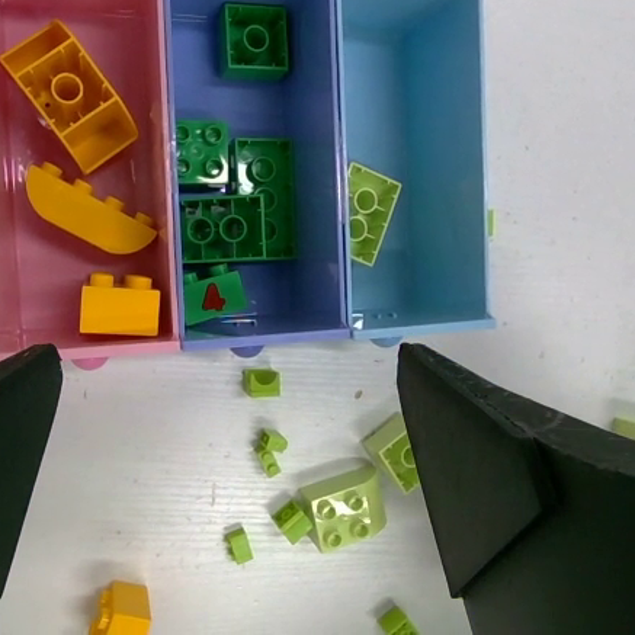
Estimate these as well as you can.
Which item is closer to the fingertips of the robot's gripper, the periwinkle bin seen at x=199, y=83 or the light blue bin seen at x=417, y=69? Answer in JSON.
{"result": "periwinkle bin"}
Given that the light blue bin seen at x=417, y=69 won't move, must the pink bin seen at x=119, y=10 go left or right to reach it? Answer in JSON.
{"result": "right"}
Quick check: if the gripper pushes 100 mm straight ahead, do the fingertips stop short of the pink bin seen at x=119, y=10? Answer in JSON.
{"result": true}
